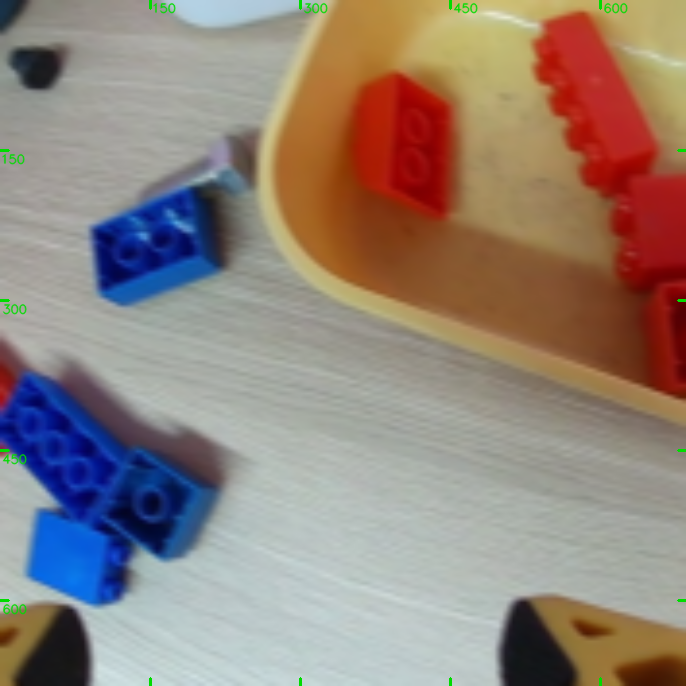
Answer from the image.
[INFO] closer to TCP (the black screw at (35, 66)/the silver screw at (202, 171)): The silver screw
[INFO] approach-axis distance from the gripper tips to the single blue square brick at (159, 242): 199 millimeters
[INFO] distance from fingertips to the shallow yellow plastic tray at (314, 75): 185 millimeters
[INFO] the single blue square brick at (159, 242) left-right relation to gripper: Left
